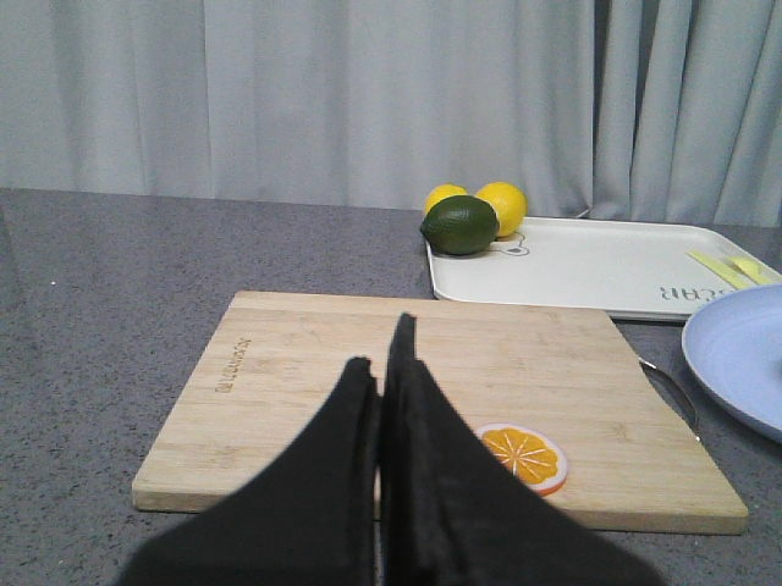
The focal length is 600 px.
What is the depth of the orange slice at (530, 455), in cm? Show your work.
True size ≈ 5.6 cm
Edge pixels: (489, 424), (563, 481)
Size in pixels = √((563 − 489)² + (481 − 424)²) = 93 px
Depth = focal length × true size ÷ size in pixels = 600 × 5.6 ÷ 93 = 36.1 cm
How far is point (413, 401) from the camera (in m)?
0.098
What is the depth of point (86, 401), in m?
0.408
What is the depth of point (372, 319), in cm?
50.3
